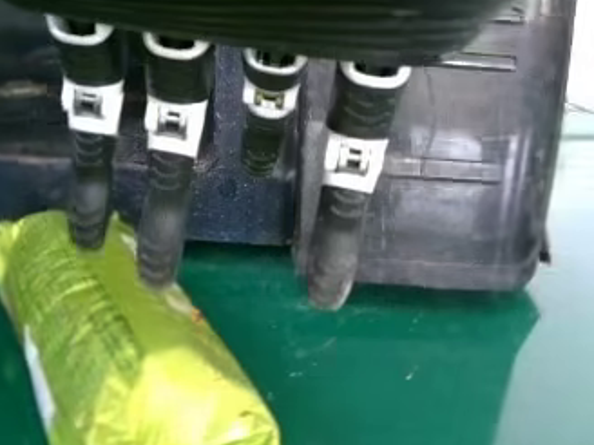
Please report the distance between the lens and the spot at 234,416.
0.153 m.

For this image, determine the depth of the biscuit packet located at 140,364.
0.149 m.

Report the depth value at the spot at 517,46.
0.254 m.

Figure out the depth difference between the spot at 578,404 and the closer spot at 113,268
0.029 m.

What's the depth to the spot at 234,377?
0.162 m.

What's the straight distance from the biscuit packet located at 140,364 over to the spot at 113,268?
0.048 m.

